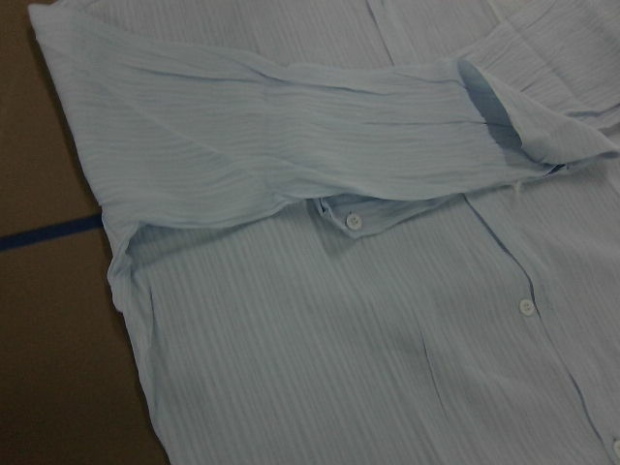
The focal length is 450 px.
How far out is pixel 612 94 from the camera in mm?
425

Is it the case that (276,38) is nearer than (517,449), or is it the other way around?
(517,449)

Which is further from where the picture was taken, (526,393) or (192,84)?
(192,84)

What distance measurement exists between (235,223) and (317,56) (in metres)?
0.167

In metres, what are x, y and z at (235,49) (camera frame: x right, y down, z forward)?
(-0.061, -0.151, 0.366)

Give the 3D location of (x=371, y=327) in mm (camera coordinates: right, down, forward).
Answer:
(41, 62, 302)

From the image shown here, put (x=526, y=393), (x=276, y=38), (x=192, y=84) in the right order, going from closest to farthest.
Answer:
(x=526, y=393), (x=192, y=84), (x=276, y=38)

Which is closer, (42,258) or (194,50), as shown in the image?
(42,258)

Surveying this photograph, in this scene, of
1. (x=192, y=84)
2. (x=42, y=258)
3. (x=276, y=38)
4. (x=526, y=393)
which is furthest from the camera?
(x=276, y=38)

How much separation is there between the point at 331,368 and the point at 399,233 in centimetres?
10.9

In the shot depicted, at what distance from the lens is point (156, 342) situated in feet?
0.901

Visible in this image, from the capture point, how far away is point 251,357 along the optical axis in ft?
0.924

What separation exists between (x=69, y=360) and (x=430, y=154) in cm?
29.2

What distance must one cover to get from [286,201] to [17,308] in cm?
18.0

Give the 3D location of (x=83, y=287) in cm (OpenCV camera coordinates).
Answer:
(-14.1, 3.2, 28.0)

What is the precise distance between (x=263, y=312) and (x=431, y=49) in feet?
0.926

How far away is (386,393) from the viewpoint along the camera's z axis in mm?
289

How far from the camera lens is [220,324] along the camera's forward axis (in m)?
0.286

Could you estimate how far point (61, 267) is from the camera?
11.06 inches

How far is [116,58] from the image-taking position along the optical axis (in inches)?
13.49

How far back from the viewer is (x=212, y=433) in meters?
0.263

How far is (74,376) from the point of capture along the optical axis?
10.26 inches

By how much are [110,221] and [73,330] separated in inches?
2.84
